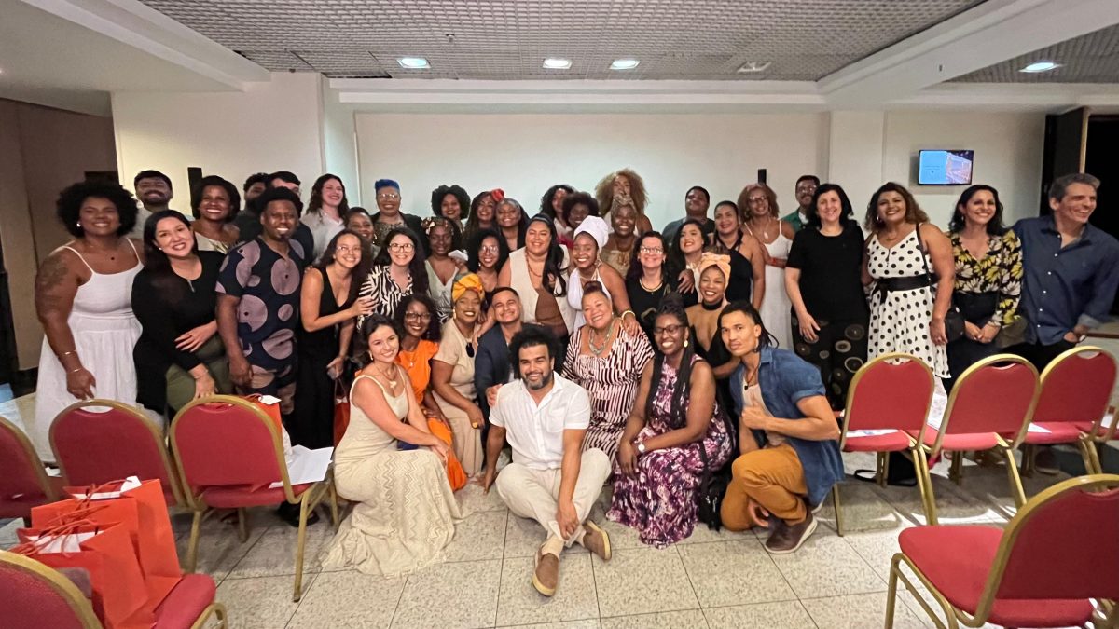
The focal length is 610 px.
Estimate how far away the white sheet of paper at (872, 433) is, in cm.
285.2
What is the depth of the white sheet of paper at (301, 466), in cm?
274.2
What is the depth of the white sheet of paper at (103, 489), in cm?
169.3
